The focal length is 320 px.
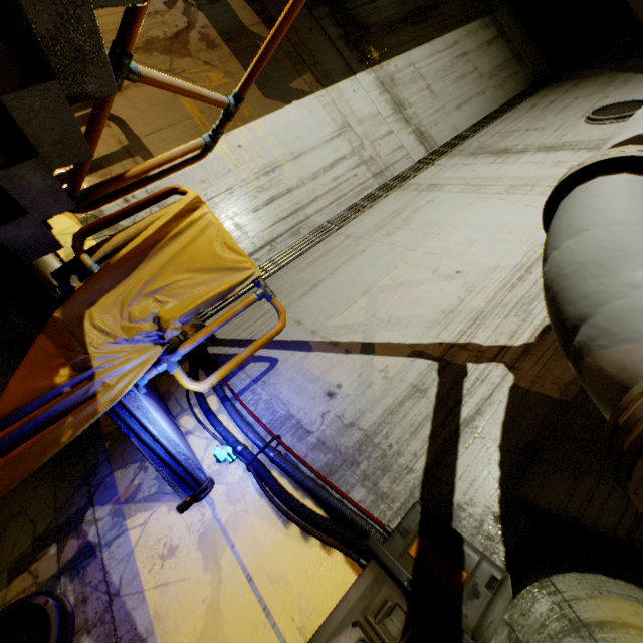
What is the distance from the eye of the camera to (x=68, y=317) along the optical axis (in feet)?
7.43

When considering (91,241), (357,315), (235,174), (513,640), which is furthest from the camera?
(235,174)

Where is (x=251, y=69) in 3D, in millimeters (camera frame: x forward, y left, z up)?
(2398, 521, 1878)

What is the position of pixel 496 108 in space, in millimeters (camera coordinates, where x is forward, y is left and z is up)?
(7578, -4132, 5032)

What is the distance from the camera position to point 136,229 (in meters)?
2.72

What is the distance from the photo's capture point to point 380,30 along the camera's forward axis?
6.69 meters

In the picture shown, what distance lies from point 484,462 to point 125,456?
2935 mm

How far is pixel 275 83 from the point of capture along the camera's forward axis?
5.59m

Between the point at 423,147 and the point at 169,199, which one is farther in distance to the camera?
the point at 423,147

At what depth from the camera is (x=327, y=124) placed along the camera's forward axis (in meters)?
5.82

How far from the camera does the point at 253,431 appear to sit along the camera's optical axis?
101 inches

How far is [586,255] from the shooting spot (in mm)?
1313

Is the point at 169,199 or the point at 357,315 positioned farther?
the point at 169,199

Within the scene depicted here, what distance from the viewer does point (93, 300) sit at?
94.6 inches

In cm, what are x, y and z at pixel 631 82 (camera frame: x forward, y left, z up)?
(628, -605, 466)

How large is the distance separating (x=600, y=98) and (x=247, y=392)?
8357 millimetres

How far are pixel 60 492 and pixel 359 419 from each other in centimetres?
269

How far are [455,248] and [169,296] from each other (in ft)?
10.3

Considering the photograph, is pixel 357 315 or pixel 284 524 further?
pixel 357 315

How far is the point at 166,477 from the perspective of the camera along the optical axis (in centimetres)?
234

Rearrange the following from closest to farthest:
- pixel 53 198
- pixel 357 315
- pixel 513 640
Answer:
pixel 513 640 < pixel 53 198 < pixel 357 315

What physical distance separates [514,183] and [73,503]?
20.5ft

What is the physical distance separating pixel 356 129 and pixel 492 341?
5144mm
